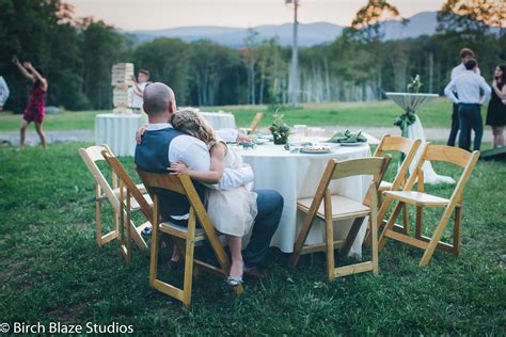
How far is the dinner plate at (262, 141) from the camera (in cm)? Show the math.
Edge pixels: (254, 140), (270, 141)
True size ≈ 14.7 cm
Size in the image = √((270 - 254)² + (141 - 140)²) = 16 px
Focal length ≈ 490 px
Distance from the camera = focal length × true size / size in the image = 490 × 14.7 / 16 = 450.2 cm
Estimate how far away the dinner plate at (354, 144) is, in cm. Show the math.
Edge pixels: (340, 144), (365, 144)
True size ≈ 23.0 cm
Size in the image = 365 - 340 = 25 px
Distance from the camera = focal length × true size / size in the image = 490 × 23.0 / 25 = 450.8 cm
